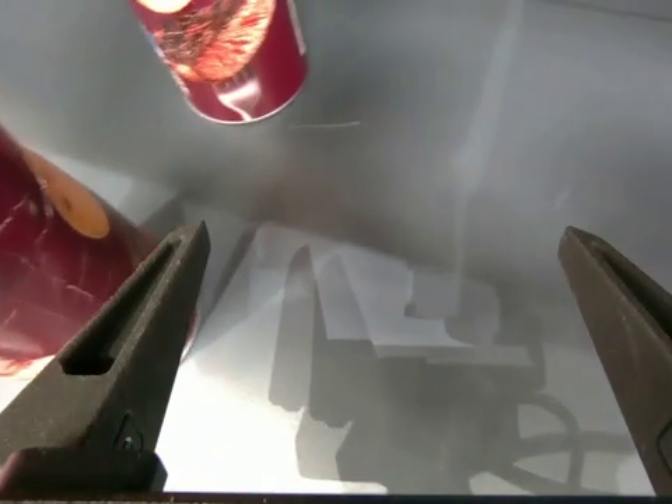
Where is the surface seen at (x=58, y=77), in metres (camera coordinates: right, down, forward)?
(-0.180, -0.113, 0.303)

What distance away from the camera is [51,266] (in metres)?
0.12

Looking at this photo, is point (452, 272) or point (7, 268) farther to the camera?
point (452, 272)

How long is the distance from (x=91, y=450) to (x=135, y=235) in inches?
4.71

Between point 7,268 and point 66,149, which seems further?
point 66,149

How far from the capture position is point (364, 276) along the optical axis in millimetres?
205

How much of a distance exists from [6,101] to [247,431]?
270mm

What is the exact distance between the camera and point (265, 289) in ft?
0.69

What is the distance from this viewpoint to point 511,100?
237mm

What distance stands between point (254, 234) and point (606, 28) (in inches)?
8.21

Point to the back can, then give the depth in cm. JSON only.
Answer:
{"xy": [224, 56], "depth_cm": 20.7}

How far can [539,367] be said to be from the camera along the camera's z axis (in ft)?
0.59

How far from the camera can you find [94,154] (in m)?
0.27

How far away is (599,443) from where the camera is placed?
0.17 metres

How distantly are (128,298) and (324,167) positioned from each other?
0.15 m

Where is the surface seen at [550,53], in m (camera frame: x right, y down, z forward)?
(0.116, -0.107, 0.240)

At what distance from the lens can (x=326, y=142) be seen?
0.24 meters

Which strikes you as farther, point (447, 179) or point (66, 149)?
point (66, 149)
